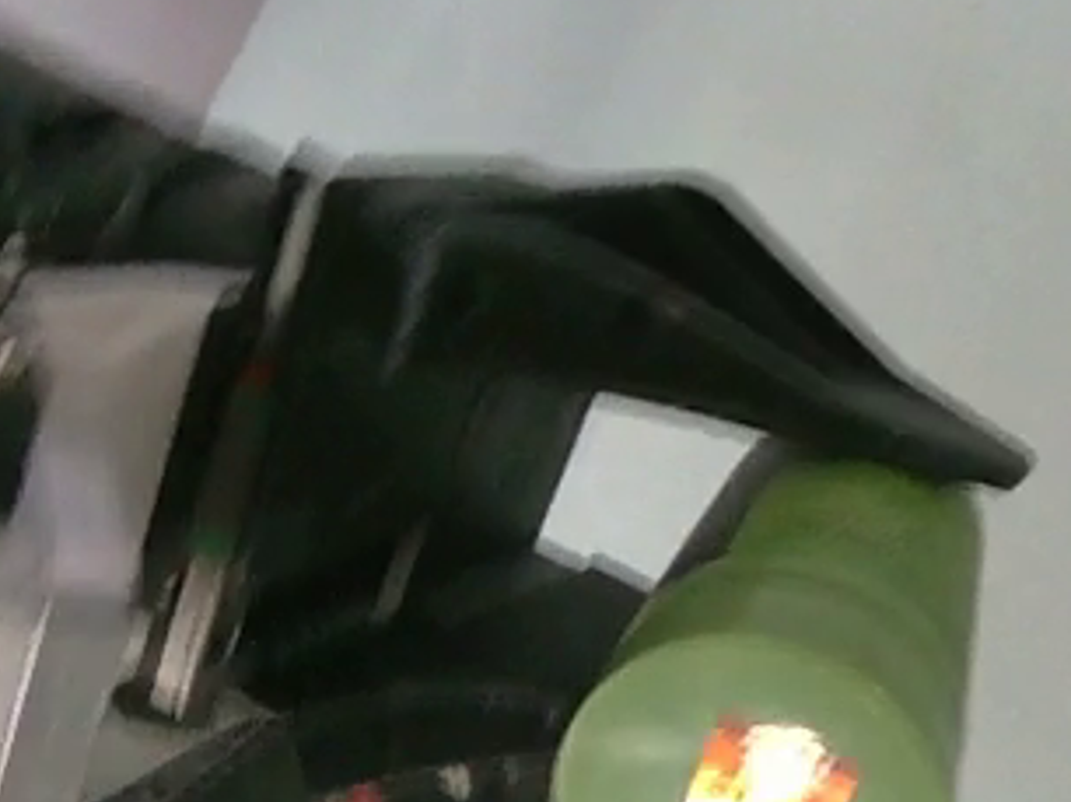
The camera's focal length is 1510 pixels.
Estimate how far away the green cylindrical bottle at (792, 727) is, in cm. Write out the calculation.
True span ≈ 4.5 cm
Opposite edges: (585, 706), (961, 745)
Span in pixels = sqrt((961 - 585)^2 + (745 - 706)^2) = 378 px
Depth = focal length * true span / span in pixels = 1510 * 4.5 / 378 = 18.0 cm
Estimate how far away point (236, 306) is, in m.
0.20
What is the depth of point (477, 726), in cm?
23.8
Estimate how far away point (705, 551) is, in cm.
22.4
